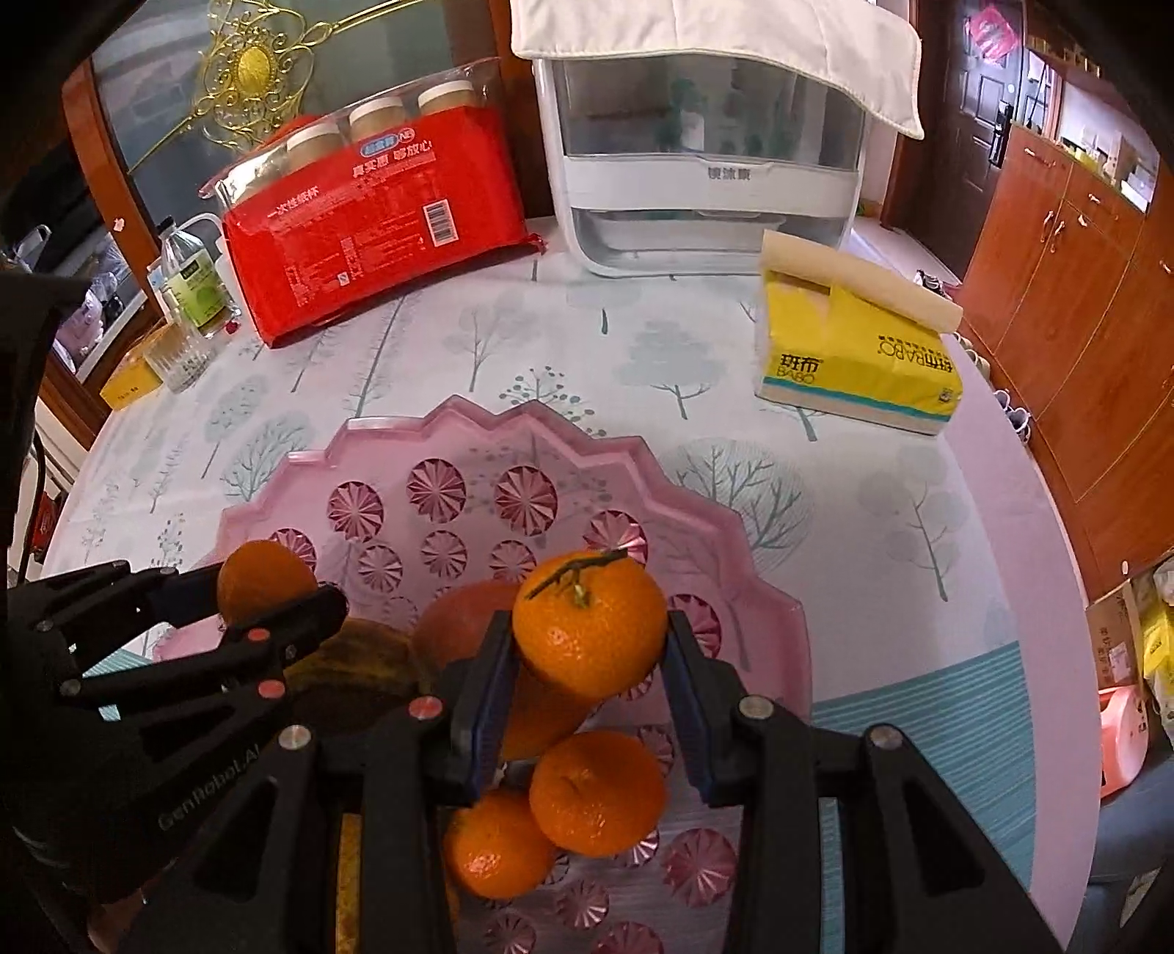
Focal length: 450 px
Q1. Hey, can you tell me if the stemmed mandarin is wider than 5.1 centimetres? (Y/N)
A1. N

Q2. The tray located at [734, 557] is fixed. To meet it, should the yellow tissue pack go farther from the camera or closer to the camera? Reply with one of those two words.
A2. Closer

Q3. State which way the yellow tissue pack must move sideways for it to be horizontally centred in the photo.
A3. Left

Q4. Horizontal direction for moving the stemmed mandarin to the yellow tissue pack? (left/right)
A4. Right

